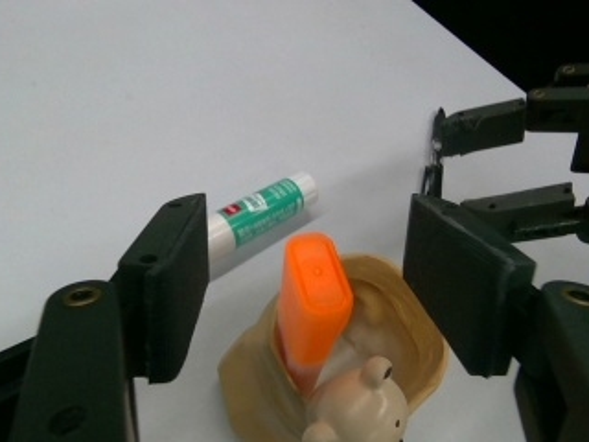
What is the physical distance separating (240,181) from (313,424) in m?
0.191

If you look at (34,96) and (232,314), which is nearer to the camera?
(232,314)

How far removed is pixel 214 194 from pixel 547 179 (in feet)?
1.067

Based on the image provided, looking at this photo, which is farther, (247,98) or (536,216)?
(247,98)

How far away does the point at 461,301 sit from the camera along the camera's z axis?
8.7 centimetres

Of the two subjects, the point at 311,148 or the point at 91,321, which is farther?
the point at 311,148

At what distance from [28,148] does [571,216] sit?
29.3 cm

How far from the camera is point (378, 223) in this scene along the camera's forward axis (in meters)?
0.294

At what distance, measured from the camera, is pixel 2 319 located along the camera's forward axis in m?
0.188

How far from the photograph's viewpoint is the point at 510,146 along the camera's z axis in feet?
1.334

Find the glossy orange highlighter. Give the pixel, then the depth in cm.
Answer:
[311, 308], 9.9 cm

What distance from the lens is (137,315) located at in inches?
2.82

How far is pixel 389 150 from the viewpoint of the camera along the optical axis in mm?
346

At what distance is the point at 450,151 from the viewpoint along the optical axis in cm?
21.5

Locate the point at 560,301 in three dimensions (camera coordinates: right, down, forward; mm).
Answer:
(45, 14, 69)

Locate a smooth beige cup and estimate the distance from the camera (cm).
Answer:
(420, 332), 17.3 cm

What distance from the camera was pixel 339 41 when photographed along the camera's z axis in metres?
0.426

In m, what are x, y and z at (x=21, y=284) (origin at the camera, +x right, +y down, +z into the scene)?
(-0.140, 0.033, 0.199)

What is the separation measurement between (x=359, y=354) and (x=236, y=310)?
7.2 cm
